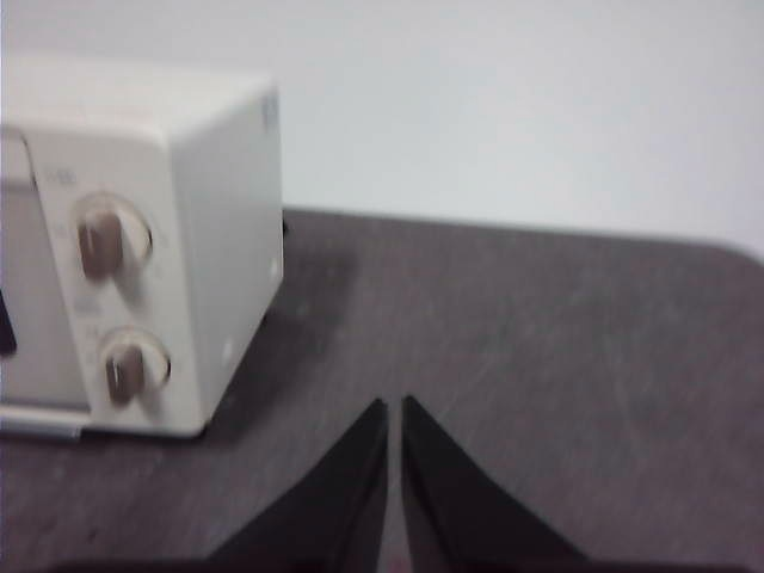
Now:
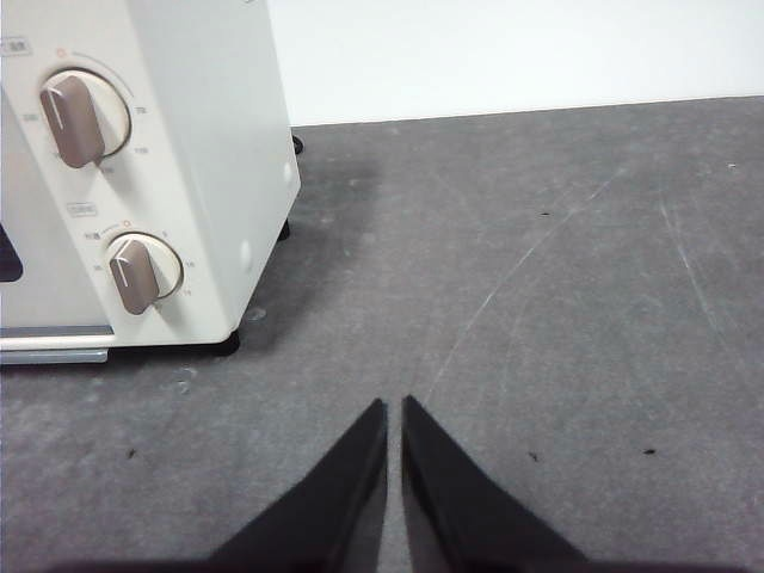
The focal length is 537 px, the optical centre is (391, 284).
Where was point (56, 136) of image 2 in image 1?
[84, 257]
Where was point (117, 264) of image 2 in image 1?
[113, 363]
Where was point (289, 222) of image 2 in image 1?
[268, 312]
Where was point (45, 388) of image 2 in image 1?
[14, 458]
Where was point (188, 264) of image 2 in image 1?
[175, 364]
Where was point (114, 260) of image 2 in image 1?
[110, 359]
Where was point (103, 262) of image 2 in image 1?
[97, 356]
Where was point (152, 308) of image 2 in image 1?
[133, 398]
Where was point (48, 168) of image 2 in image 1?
[66, 274]
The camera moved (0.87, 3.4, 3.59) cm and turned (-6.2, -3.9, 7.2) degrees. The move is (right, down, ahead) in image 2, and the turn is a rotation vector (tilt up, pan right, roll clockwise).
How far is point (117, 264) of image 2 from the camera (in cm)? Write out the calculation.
Same point in image 1: (113, 363)
Lens distortion: small
Corrected for the turn = (113, 363) rotated by (6.2, 3.9, -7.2) degrees = (169, 333)
Parallax in y = 333 - 264 = 69 px
Pixels from centre = 333 - 284 = 49 px
Depth = (focal length × move down - pixels from centre × move ahead) / parallax = (537 × 3.4 - 49 × 3.59) / 69 = (1825.8 - 175.91) / 69 = 1649.89 / 69 = 23.9 cm
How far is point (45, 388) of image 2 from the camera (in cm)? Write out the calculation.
Same point in image 1: (14, 458)
Lens distortion: small
Corrected for the turn = (14, 458) rotated by (6.2, 3.9, -7.2) degrees = (96, 430)
Parallax in x = 96 - 45 = 51 px
Pixels from centre = 96 - 391 = -295 px
Depth = (focal length × move right - pixels from centre × move ahead) / parallax = (537 × 0.87 - (-295) × 3.59) / 51 = (467.19 - (-1059.05)) / 51 = 1526.24 / 51 = 29.9 cm
